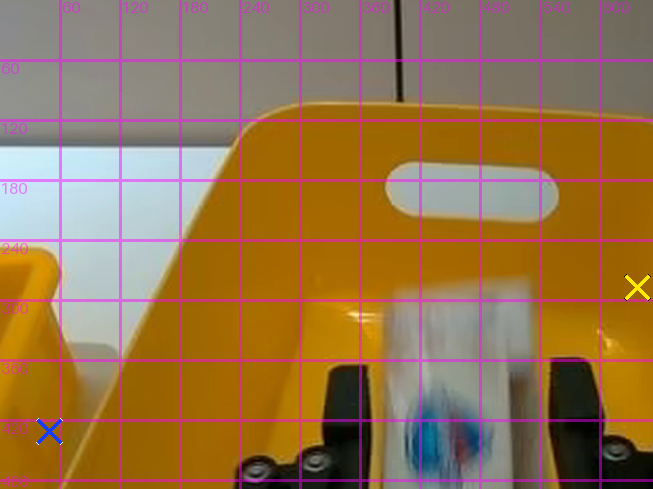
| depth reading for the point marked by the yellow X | 15.3 inches |
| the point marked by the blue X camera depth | 14.5 inches |
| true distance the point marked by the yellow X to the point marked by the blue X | 11.0 inches |
